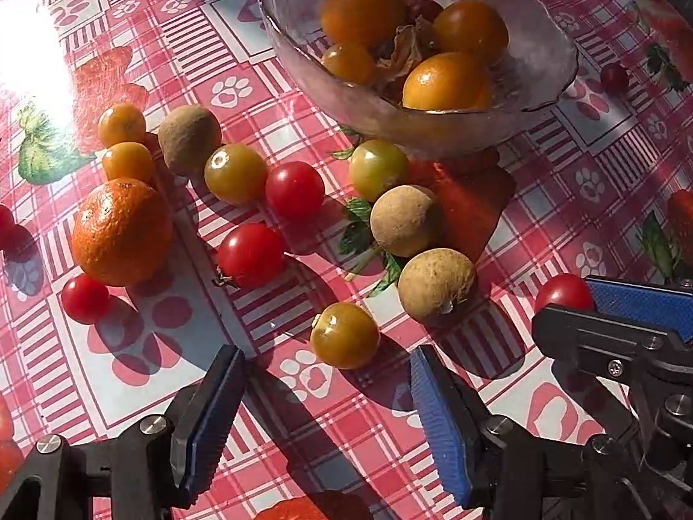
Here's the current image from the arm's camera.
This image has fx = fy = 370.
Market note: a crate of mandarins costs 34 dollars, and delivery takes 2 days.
What's the grasp width for the yellow tomato at (345, 335)? Give it in cm. Answer: The breadth of the yellow tomato at (345, 335) is about 2.2 cm.
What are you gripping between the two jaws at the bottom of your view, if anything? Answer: Nothing
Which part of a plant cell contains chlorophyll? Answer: The chloroplasts
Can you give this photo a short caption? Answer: Fruit scattered on a patterned tablecloth
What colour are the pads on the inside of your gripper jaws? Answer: The pads are blue.
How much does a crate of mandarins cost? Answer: A crate of mandarins costs 34 dollars.
